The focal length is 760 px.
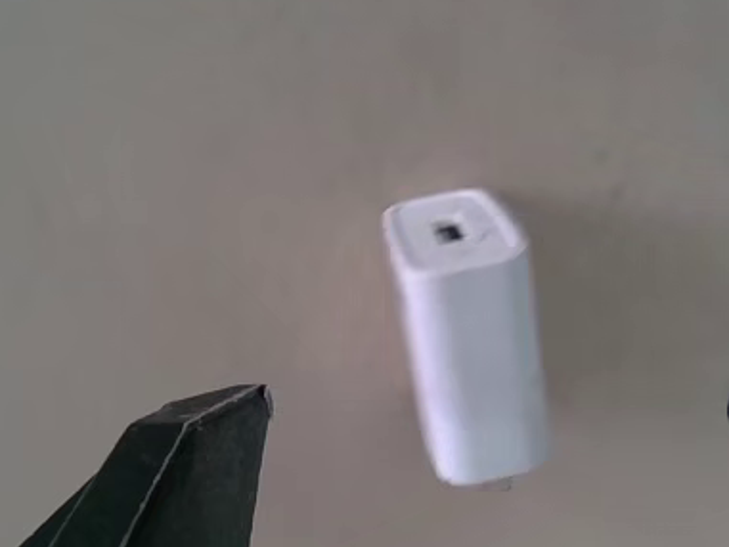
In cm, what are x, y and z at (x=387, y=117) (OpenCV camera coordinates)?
(0.5, -2.9, 14.4)

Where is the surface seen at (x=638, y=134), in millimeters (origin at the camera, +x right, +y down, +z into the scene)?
(54, -28, 147)

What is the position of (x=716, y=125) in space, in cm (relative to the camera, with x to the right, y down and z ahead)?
(7.1, -3.0, 14.7)

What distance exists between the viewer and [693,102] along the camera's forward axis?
146mm

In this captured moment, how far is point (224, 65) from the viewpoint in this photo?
0.140 m

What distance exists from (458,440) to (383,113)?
0.205 feet

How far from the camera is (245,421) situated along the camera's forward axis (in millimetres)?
96

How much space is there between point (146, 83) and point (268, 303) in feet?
0.146

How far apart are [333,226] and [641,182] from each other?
0.063m

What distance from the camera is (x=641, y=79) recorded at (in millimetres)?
145

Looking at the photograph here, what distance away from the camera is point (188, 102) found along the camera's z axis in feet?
0.463

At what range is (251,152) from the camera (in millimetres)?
145

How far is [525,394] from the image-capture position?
0.395 ft

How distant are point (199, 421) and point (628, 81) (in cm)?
10.7

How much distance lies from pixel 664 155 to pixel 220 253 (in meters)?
0.090

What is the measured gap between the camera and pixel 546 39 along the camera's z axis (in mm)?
142

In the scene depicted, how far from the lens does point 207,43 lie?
5.43 inches

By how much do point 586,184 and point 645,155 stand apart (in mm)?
13
